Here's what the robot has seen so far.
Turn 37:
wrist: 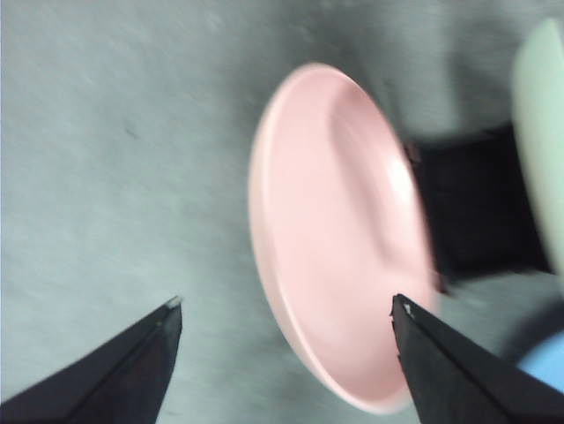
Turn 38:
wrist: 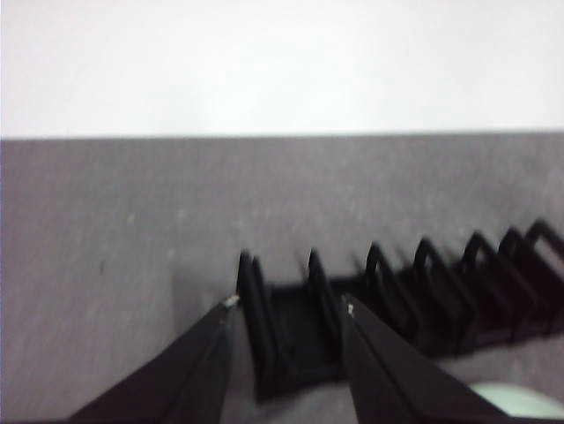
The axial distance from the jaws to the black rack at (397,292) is 248 millimetres.
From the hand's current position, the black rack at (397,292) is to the right.
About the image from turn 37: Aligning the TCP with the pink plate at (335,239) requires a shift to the right.
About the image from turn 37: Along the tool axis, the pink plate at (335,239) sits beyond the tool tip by 144 millimetres.
